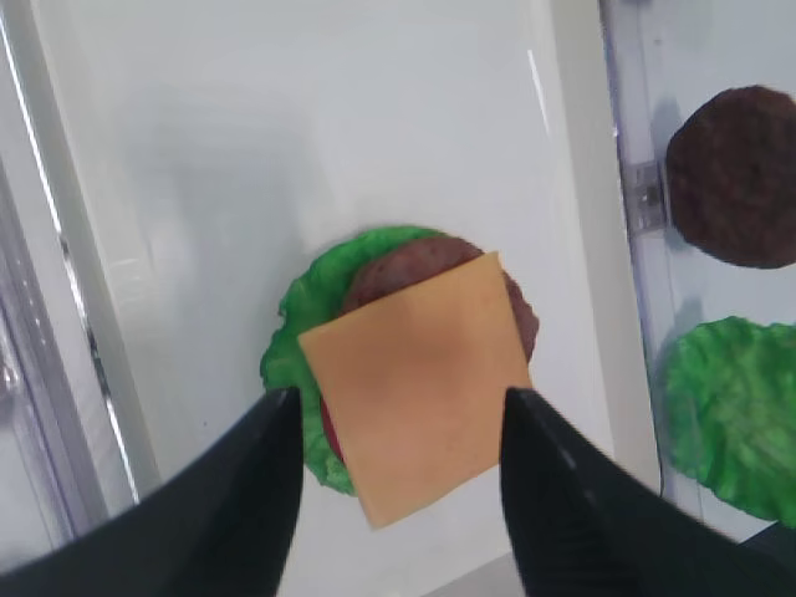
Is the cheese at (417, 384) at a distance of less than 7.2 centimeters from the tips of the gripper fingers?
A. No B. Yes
A. No
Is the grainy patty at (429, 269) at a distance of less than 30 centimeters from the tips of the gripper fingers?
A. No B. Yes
B. Yes
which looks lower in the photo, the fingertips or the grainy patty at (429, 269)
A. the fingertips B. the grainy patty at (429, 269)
A. the fingertips
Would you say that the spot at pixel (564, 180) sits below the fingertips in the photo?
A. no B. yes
A. no
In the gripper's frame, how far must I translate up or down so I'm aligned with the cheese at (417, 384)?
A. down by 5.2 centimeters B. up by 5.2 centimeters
A. down by 5.2 centimeters
